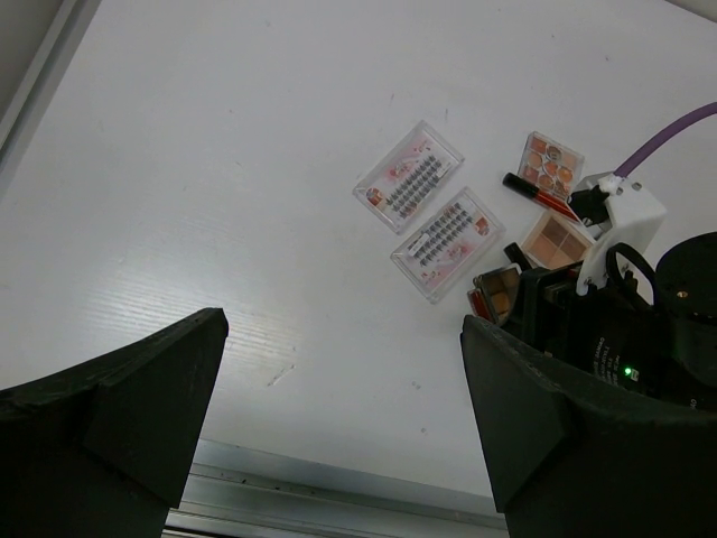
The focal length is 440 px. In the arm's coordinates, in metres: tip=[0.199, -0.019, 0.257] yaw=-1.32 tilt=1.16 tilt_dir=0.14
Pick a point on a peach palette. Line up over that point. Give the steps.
Peach palette: at (551, 167)
Where the gripper would land: (282, 365)
Error right in the picture ~ 0.292 m
Error up in the picture ~ 0.229 m
Picture right, in the arm's axes = (cos(yaw), sin(yaw)) = (cos(-1.32), sin(-1.32)) = (0.248, -0.969)
Picture up, in the arm's axes = (-sin(yaw), cos(yaw)) = (0.969, 0.248)
Move = error right * picture right + error up * picture up = 0.292 * (0.248, -0.969) + 0.229 * (0.969, 0.248) = (0.294, -0.226) m
Goal = tip + move = (0.199, -0.019) + (0.294, -0.226) = (0.493, -0.245) m
Distance to move = sqrt(0.294**2 + (-0.226)**2) = 0.371 m
Lined up before moving (within 0.02 m)? 0.371 >= 0.02, so no
